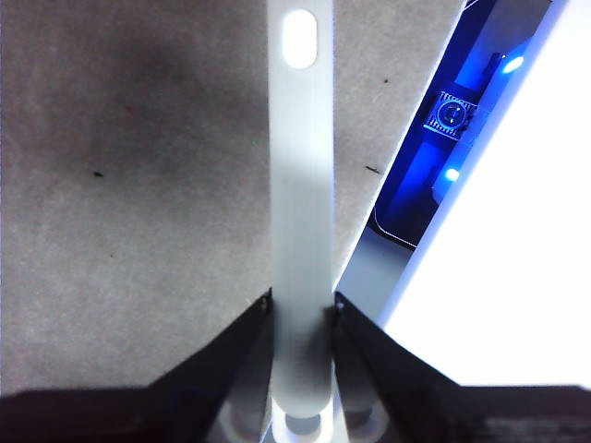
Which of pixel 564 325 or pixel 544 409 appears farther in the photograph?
pixel 564 325

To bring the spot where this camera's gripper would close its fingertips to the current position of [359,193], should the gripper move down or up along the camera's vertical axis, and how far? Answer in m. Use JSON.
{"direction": "up", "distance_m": 0.043}

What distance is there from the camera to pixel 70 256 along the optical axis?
25.9 cm

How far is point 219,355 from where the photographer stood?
0.09 metres

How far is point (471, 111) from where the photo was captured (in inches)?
31.56

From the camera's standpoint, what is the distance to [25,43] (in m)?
0.23

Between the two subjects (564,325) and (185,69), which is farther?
(564,325)

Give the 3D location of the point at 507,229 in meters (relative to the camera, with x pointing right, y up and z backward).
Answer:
(0.120, -0.004, -0.246)

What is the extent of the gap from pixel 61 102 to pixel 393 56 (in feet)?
0.61

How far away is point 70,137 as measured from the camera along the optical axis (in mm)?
243

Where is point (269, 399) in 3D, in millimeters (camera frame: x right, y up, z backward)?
(-19, -101, -240)

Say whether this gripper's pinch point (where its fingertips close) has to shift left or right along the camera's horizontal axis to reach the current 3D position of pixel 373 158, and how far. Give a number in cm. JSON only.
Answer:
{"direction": "right", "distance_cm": 4.0}

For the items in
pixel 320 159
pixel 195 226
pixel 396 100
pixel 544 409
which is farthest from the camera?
pixel 195 226

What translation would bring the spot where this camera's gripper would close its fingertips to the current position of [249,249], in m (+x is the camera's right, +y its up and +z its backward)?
(-0.031, 0.010, -0.118)

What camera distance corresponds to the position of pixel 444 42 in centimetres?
22.1

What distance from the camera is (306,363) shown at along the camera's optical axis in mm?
116

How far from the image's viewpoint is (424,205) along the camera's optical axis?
900mm

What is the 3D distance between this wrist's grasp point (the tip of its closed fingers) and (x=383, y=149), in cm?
12.9

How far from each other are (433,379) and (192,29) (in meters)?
0.21

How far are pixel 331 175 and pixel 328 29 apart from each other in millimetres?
37

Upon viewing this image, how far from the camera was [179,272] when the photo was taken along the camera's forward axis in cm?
25.7

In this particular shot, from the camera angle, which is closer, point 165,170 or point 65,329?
point 165,170

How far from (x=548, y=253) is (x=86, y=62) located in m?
0.29

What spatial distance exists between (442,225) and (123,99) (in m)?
0.20

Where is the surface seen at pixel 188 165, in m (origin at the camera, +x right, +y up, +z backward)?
(-0.066, 0.033, -0.242)

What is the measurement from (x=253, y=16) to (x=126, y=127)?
0.09 metres

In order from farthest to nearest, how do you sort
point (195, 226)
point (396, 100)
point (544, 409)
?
point (195, 226), point (396, 100), point (544, 409)
